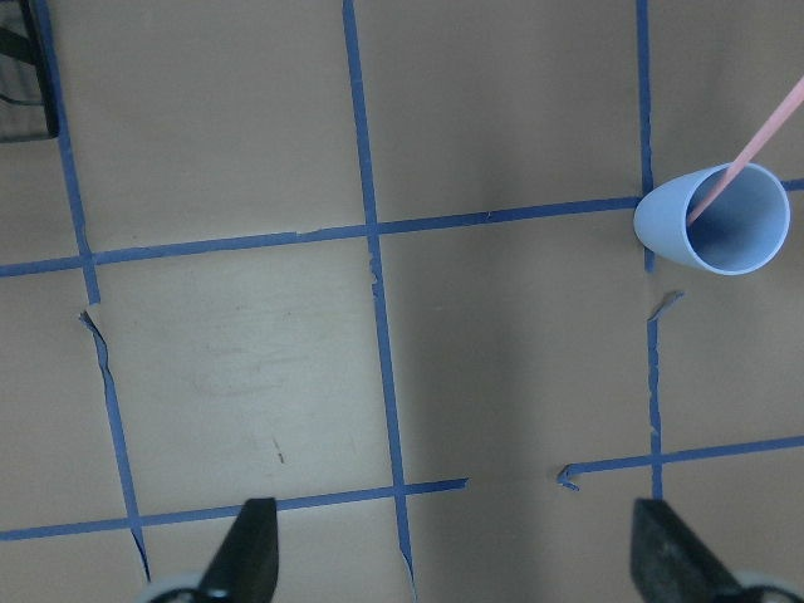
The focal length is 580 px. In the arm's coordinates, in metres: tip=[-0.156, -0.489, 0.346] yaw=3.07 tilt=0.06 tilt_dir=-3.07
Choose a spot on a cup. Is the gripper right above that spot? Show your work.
Cup: at (738, 235)
Where the gripper would land: (400, 327)
Error right in the picture ≈ 0.263 m
Error up in the picture ≈ 0.074 m
Picture right, in the arm's axes = (cos(yaw), sin(yaw)) = (cos(3.07), sin(3.07)) = (-0.997, 0.072)
Picture up, in the arm's axes = (-sin(yaw), cos(yaw)) = (-0.072, -0.997)
Move = error right × picture right + error up × picture up = 0.263 × (-0.997, 0.072) + 0.074 × (-0.072, -0.997) = (-0.268, -0.055) m
Goal = tip + move = (-0.156, -0.489) + (-0.268, -0.055) = (-0.424, -0.544) m
Distance to move = √((-0.268)² + (-0.055)²) = 0.274 m
Lined up (within 0.02 m)? 0.274 ≥ 0.02, so no
